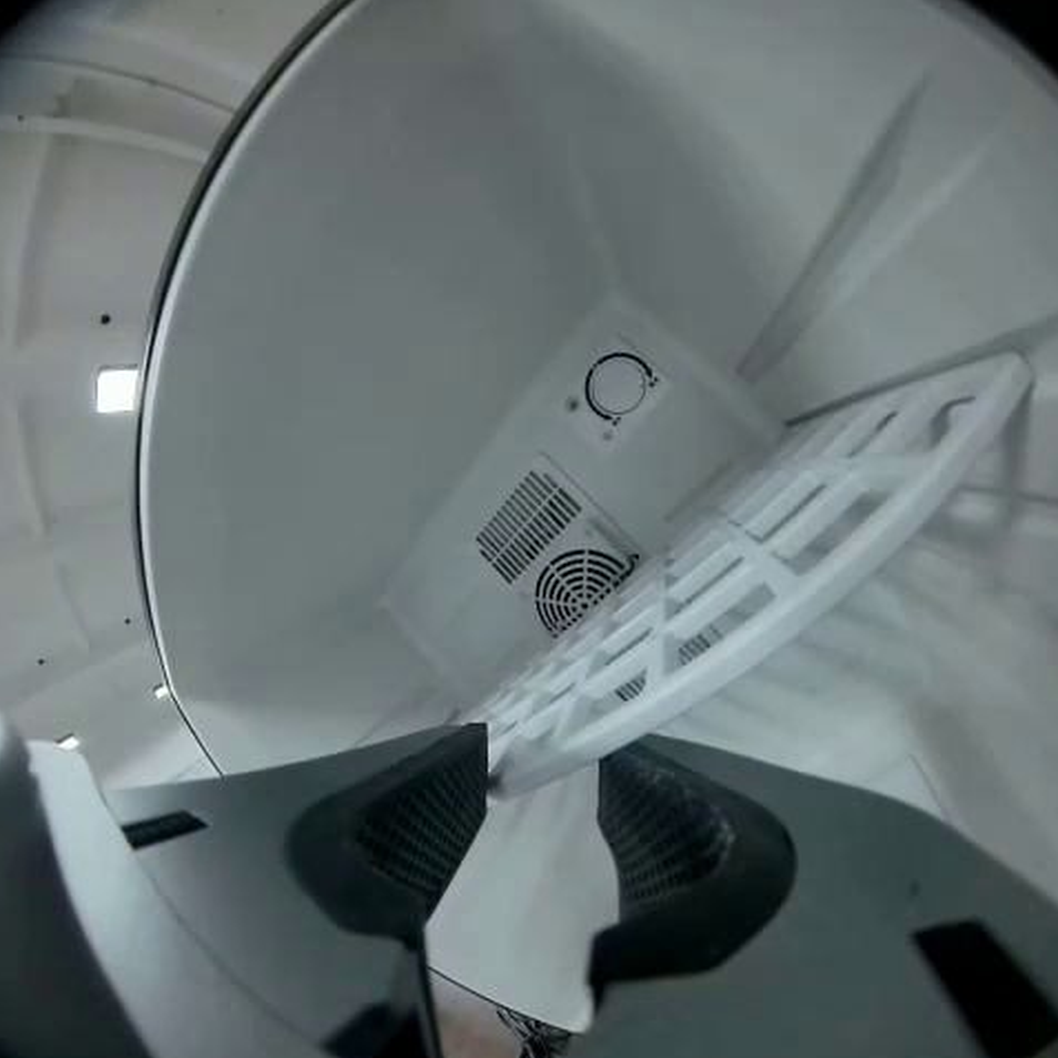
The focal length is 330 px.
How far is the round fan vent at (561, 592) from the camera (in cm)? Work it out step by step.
Real size: about 7.0 cm
Opposite edges: (536, 614), (606, 555)
Apparent size = sqrt((606 - 536)^2 + (614 - 555)^2) = 92 px
Depth = focal length * real size / apparent size = 330 * 7.0 / 92 = 25.1 cm
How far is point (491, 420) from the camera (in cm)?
22.3
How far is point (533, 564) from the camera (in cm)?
25.6
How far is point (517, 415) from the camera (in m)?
0.231
